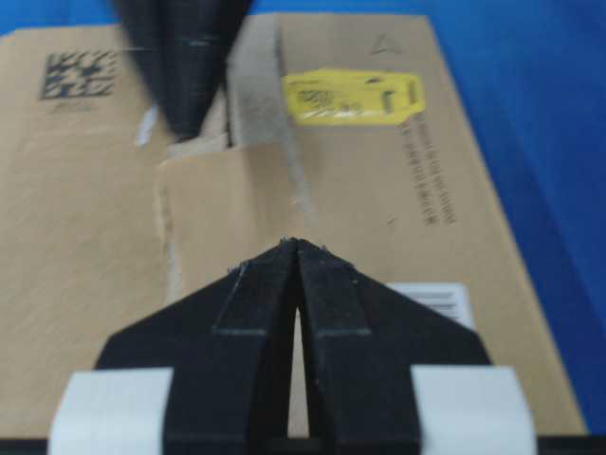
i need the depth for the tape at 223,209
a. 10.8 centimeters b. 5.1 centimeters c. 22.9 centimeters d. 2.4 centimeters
c.
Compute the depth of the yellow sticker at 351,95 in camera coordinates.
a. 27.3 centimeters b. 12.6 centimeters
a.
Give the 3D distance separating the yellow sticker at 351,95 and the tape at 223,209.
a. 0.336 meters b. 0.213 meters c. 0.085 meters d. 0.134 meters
c.
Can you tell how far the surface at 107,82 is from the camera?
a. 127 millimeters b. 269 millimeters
b.
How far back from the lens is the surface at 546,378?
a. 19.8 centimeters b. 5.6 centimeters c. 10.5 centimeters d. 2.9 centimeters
a.
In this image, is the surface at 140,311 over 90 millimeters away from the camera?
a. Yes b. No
a.
